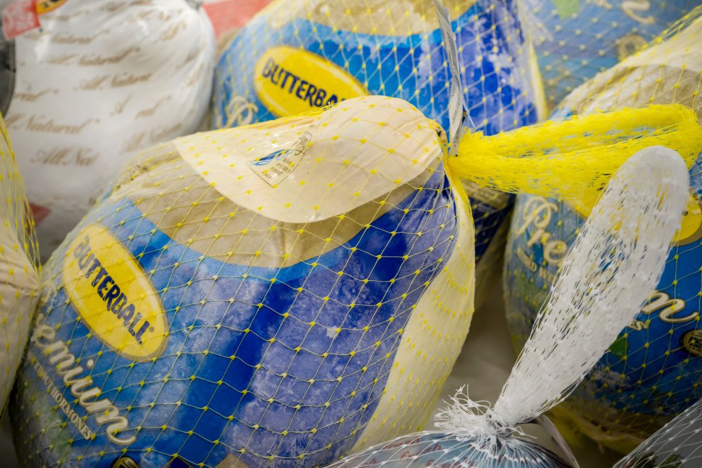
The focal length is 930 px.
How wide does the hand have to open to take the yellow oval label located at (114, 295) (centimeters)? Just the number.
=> 5.7
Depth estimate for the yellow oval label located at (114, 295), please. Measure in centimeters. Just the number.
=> 68.5
